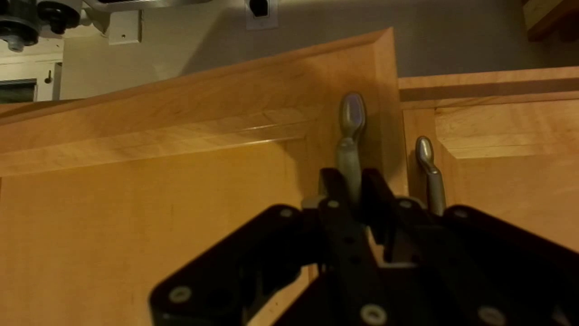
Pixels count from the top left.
How far from the camera would you say pixel (409,230) is?
10.4 cm
What's the depth to pixel (391,100)?
18.1 cm
How far is it from pixel (335,82) over to pixel (1,112)?
37.8 cm
Camera distance of pixel (1,112)?
35.9 cm
distance camera pixel (335,82)
19.2 cm
What's the distance to pixel (549,230) from the camera position?
28.5 cm
Depth estimate for pixel (485,157), please.
29.7 cm
